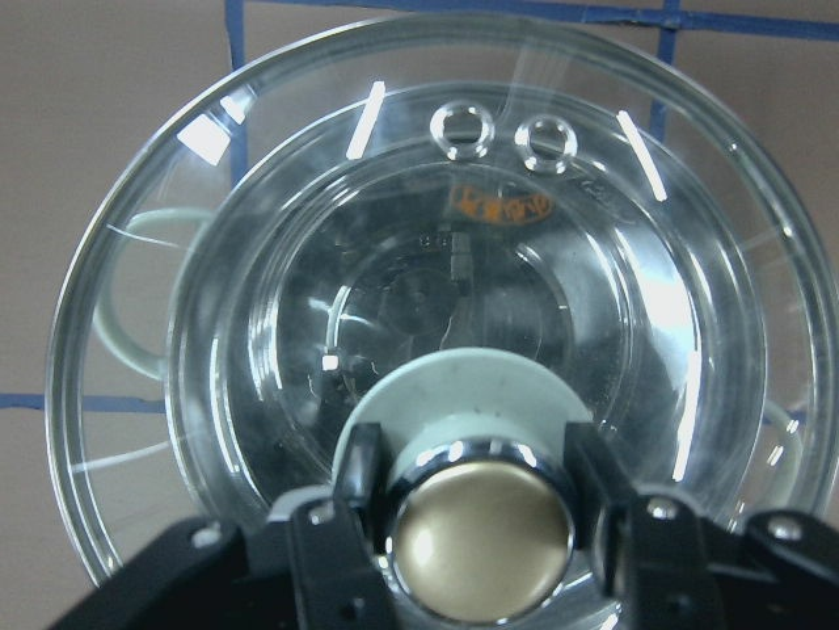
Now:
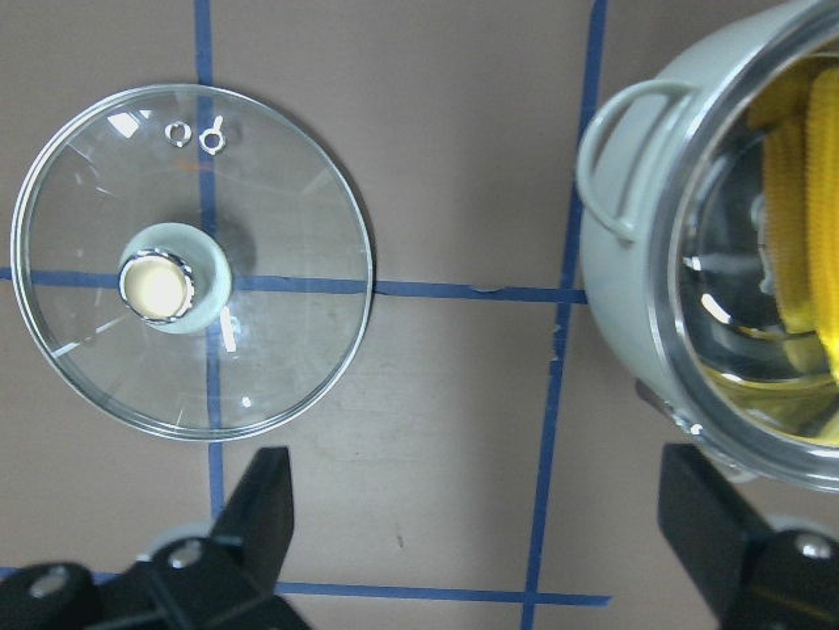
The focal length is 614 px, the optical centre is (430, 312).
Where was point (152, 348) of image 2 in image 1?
out of view
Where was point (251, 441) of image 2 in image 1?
out of view
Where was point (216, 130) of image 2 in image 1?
out of view
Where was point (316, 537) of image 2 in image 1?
out of view
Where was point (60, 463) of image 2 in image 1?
out of view
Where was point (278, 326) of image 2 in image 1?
out of view
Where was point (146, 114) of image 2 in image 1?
out of view
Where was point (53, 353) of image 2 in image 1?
out of view
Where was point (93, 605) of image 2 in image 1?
on the gripper
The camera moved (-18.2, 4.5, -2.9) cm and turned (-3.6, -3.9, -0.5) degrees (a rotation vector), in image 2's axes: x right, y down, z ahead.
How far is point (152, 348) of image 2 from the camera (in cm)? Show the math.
Same point in image 1: out of view, so can't triangulate
Depth by eye ≈ 42.1 cm
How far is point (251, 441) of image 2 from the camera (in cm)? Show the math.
Same point in image 1: out of view, so can't triangulate
Depth by eye ≈ 43.8 cm
